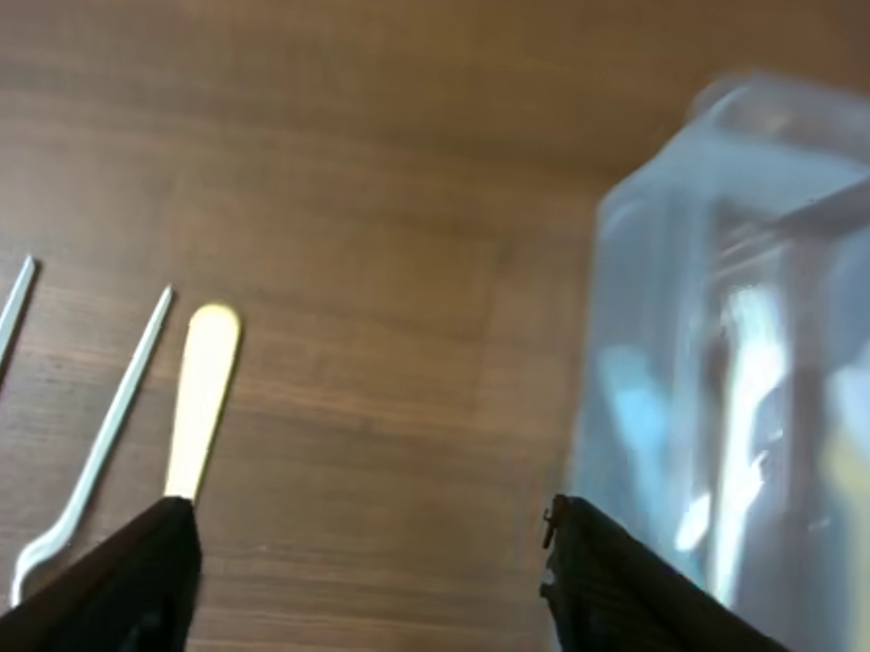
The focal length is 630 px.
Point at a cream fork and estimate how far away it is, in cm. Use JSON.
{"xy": [202, 400], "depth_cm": 28.6}
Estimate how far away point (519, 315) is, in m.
0.320
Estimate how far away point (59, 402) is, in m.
0.278
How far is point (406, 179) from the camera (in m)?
0.323
